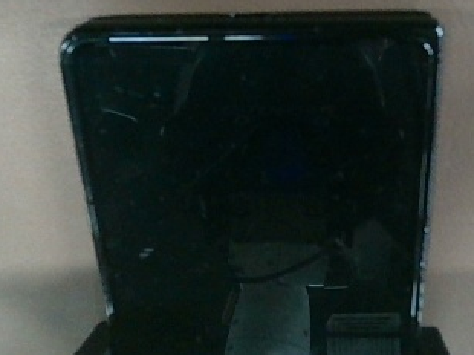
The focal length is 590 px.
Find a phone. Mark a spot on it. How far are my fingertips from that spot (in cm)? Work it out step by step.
Where the fingertips would meet: at (273, 349), depth ≈ 16.4 cm
Phone: at (256, 147), depth ≈ 11.2 cm
Forward = object depth − fingertip depth = 11.2 − 16.4 = -5.2 cm
Right of the fingertips ≈ 0.0 cm
Down from the fingertips ≈ -5.7 cm
Straight-line distance = √(forward² + right² + down²) = √((-5.2)² + 0.0² + (-5.7)²) = 7.7 cm
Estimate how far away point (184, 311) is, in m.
0.127
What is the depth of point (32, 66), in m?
0.117
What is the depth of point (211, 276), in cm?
12.4
